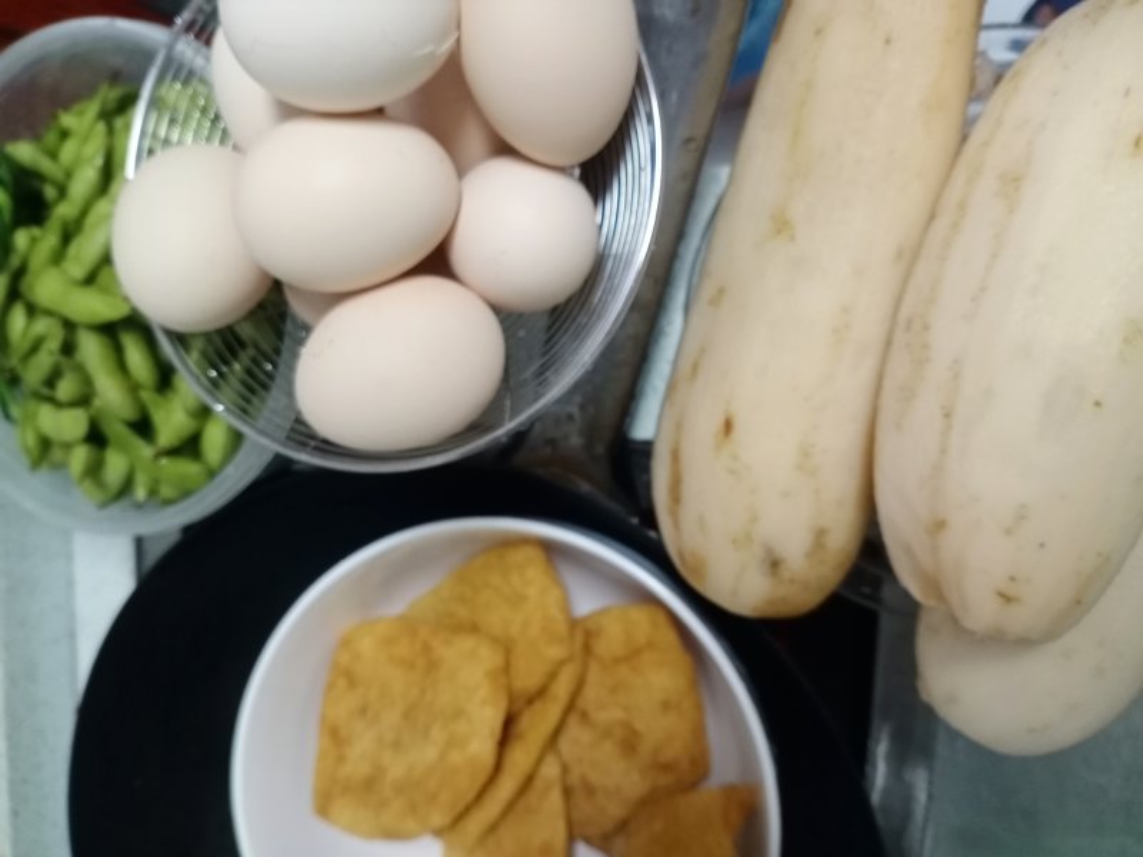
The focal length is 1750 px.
Query: The egg located at [343, 200]: how wide?
Result: 0.044 metres
Query: Give me the depth of the green edamame pod located at [86, 176].
Result: 0.536 metres
Query: For a two-finger grasp, how wide is the green edamame pod located at [86, 176]?
Result: 0.011 metres
Query: How far off is the green edamame pod located at [86, 176] from the egg located at [343, 200]?
Result: 0.128 metres
